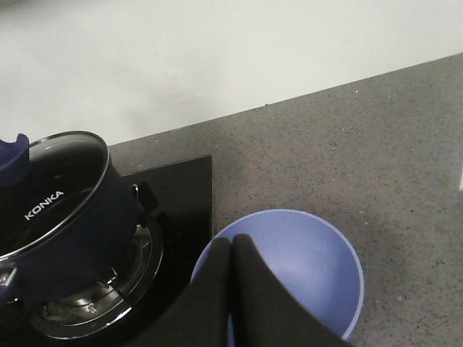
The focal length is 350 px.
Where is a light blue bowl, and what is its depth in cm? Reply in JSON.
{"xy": [307, 253], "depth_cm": 37.1}
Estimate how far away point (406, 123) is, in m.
0.502
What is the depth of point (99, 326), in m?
0.384
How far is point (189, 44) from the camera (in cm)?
54.5
